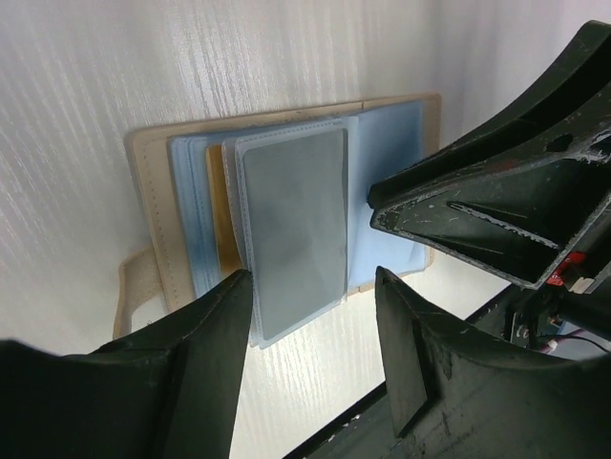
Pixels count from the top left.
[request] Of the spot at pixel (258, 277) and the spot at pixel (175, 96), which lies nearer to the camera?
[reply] the spot at pixel (175, 96)
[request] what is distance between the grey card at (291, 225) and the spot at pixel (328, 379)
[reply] 4.6 inches
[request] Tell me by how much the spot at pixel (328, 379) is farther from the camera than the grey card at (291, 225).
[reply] 2.6 inches
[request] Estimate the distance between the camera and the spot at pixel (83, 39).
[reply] 4.3 inches
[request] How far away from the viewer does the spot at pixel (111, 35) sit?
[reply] 4.4 inches
